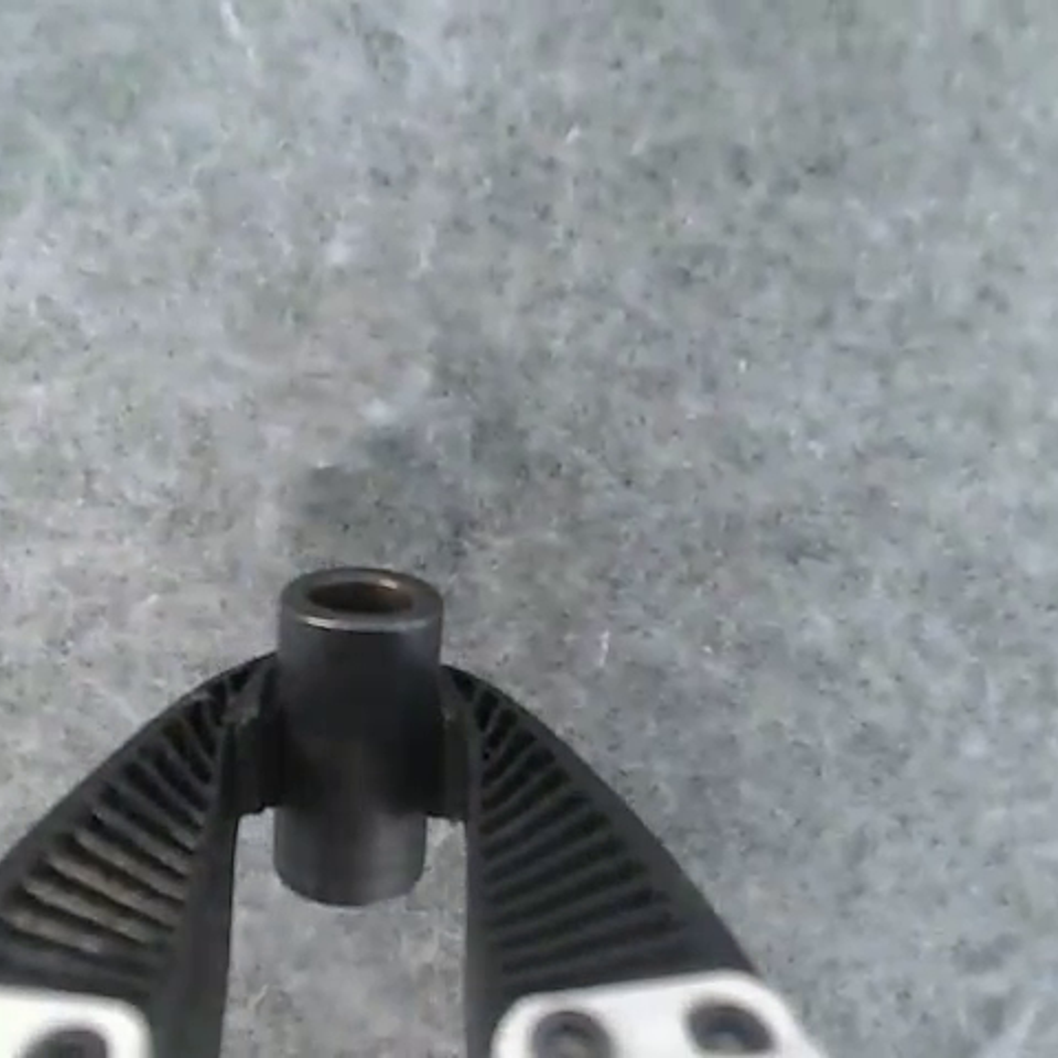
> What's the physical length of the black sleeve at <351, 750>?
0.040 m
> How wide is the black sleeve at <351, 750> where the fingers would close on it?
0.019 m
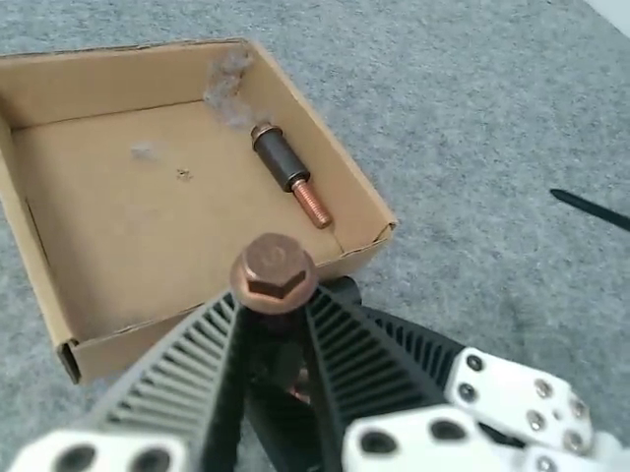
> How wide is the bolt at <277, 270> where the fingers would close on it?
0.021 m
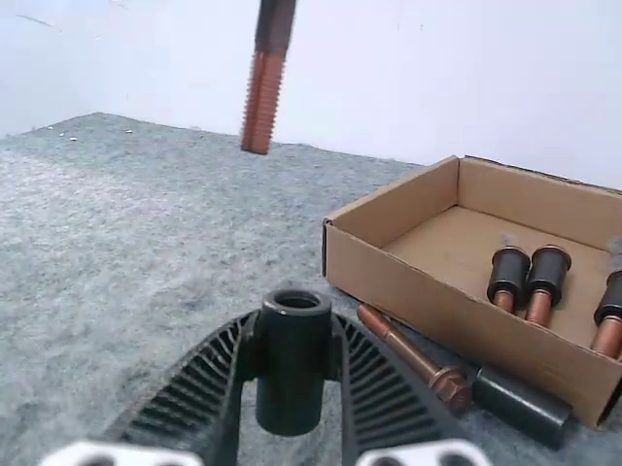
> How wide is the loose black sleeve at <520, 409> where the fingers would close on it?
0.017 m
